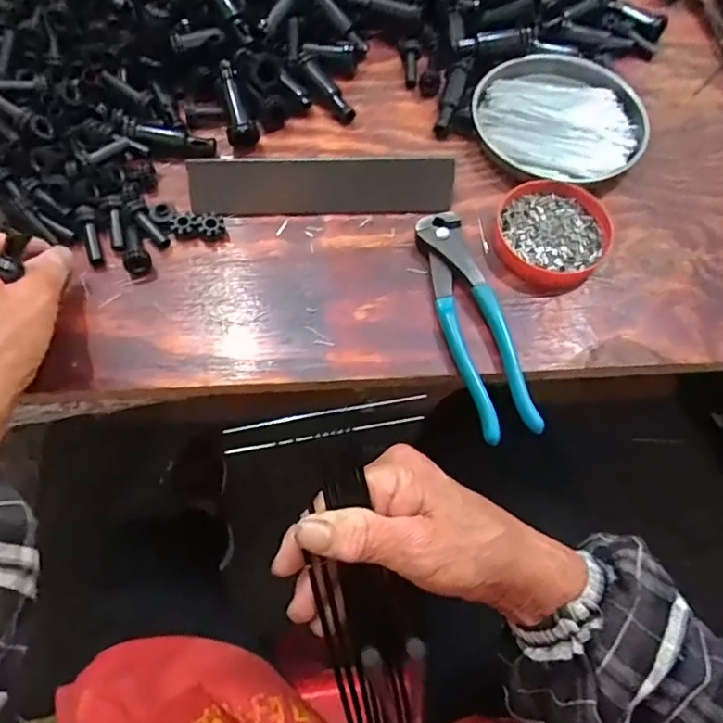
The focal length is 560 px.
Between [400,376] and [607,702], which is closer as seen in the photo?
[607,702]

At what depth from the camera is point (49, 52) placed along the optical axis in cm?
42.3

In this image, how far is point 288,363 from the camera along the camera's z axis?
1.216 feet

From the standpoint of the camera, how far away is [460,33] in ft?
1.561

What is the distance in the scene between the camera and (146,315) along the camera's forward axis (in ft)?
1.240

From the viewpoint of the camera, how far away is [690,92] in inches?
20.07

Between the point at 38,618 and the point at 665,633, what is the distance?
3.693 ft

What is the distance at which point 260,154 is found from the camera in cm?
44.7

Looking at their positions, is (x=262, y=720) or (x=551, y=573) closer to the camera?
(x=551, y=573)

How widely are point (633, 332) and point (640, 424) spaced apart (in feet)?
2.614

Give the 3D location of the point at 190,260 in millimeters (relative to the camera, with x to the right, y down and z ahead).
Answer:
(-122, -72, 399)

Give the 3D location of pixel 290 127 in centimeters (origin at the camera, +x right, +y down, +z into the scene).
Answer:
(-5.8, -19.2, 45.9)

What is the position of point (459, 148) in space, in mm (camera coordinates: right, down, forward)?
(79, -171, 450)

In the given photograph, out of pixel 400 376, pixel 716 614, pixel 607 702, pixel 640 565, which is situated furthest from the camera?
pixel 716 614

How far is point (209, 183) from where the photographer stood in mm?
412

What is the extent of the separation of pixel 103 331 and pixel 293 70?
0.879 ft

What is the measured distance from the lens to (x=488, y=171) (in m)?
0.450

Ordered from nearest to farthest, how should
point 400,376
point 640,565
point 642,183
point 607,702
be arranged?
point 607,702
point 640,565
point 400,376
point 642,183

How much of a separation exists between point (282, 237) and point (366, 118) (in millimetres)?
138

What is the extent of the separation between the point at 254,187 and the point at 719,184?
1.189 ft

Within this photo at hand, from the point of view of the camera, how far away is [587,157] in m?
0.435

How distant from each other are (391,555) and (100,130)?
0.359 metres

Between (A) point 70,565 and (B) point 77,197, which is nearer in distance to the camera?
(B) point 77,197
